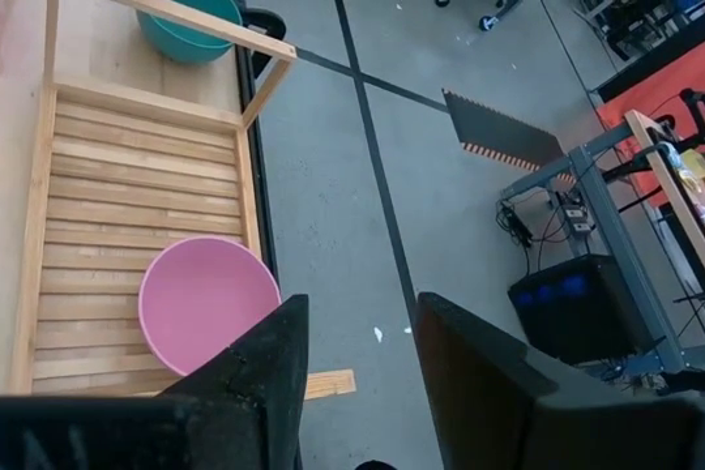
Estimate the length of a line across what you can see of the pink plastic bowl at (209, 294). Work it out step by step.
Real span ≈ 13.4 cm
Opposite edges: (146, 337), (251, 254)
Span in pixels = √((251 - 146)² + (337 - 254)²) = 134 px
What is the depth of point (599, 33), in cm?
605.3
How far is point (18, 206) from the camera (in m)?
0.432
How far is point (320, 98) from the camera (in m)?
2.154
